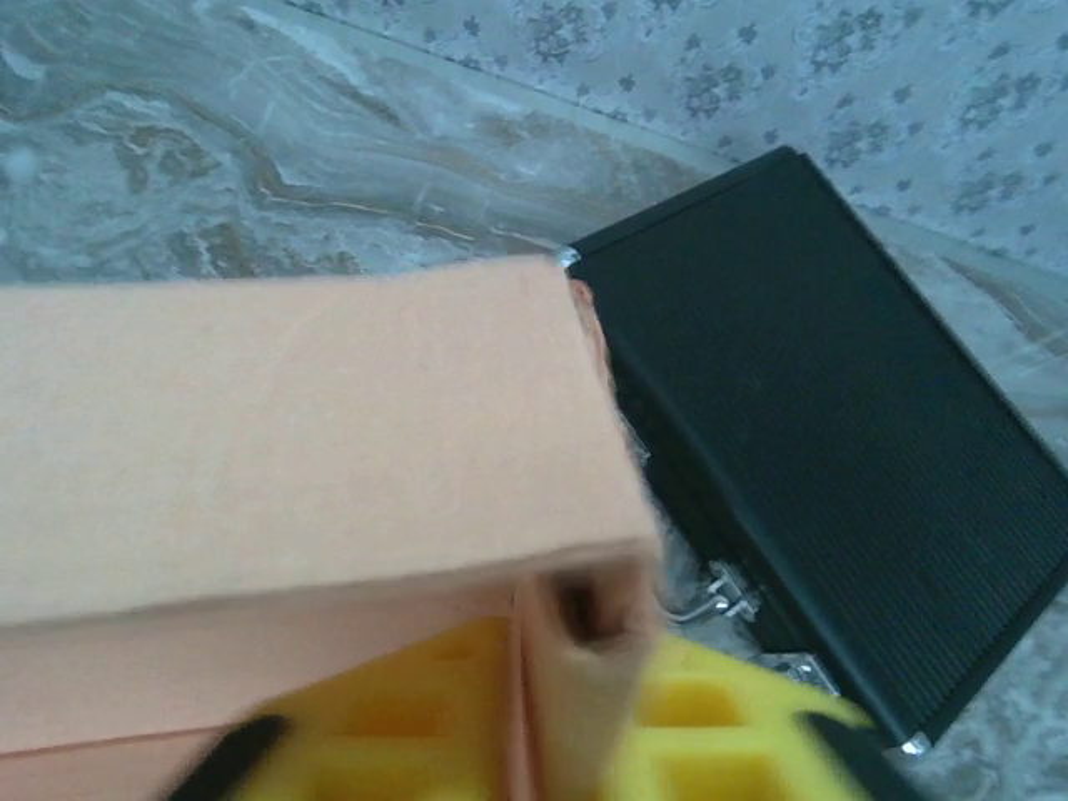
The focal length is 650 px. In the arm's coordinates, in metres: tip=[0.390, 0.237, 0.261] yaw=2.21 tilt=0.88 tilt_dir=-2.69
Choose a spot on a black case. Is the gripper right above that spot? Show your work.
Black case: pixel (835, 451)
Where the gripper would land: (429, 681)
Offset right in the picture: about 0.197 m
Offset up in the picture: about 0.106 m
Picture right, in the arm's axes = (cos(yaw), sin(yaw)) = (cos(2.21), sin(2.21)) = (-0.597, 0.803)
Picture up, in the arm's axes = (-sin(yaw), cos(yaw)) = (-0.803, -0.597)
Move = offset right * picture right + offset up * picture up = 0.197 * (-0.597, 0.803) + 0.106 * (-0.803, -0.597) = (-0.203, 0.095) m
Goal = tip + move = (0.390, 0.237) + (-0.203, 0.095) = (0.187, 0.332) m
Length of the move = sqrt((-0.203)^2 + 0.095^2) = 0.224 m
Lined up (within 0.02 m)? 0.224 >= 0.02, so no
